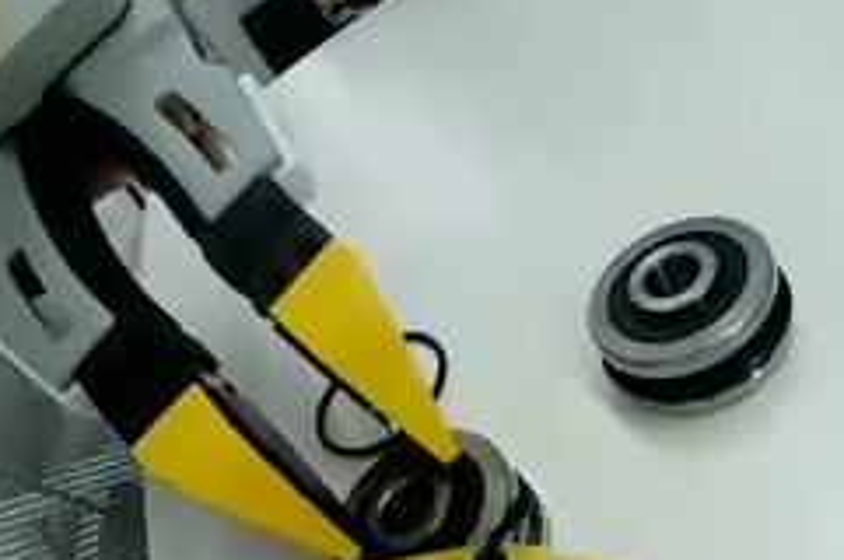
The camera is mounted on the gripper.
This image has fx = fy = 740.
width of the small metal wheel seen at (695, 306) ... 0.040 meters
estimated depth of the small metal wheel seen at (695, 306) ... 0.139 meters
